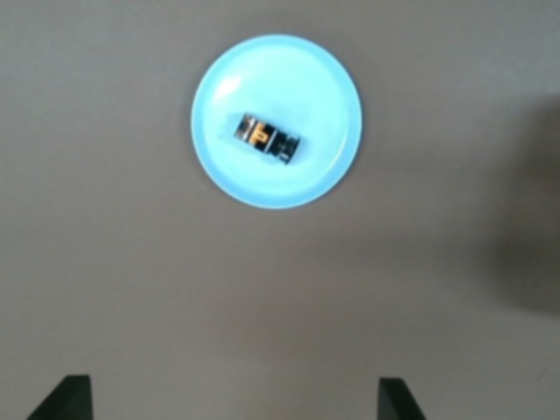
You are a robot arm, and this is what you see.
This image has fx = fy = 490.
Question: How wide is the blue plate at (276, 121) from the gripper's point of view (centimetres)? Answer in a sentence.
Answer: From the image, the width of the blue plate at (276, 121) is estimated at 18.6 cm.

